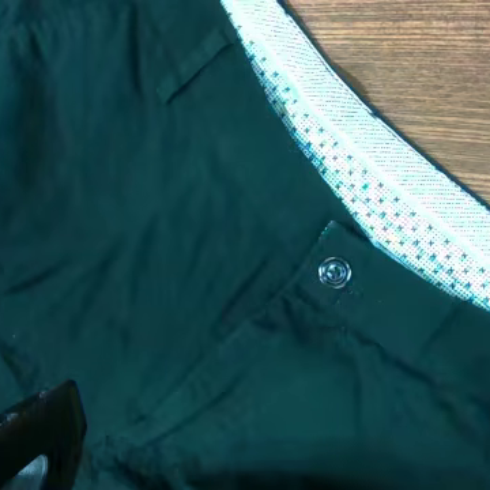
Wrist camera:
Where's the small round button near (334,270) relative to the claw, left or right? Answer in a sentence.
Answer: The lateral correction needed for the small round button near (334,270) is to the right.
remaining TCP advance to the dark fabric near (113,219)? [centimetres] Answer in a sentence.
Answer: In the gripper's forward direction, the gap from the tips to the dark fabric near (113,219) measures 16.1 centimetres.
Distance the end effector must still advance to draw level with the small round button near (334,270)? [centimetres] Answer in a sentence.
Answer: To be level with the small round button near (334,270), the gripper must still advance 12.2 centimetres.
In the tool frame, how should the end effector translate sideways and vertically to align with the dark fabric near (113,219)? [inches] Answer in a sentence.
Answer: In the end effector's frame, pointing the fingers straight at the dark fabric near (113,219) calls for a shift of 4.3 inches left and 0.8 inches down.
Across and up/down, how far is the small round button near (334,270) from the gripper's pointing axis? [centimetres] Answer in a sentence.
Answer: The alignment correction needed for the small round button near (334,270) in gripper coordinates is 1.4 centimetres right and 3.2 centimetres down.
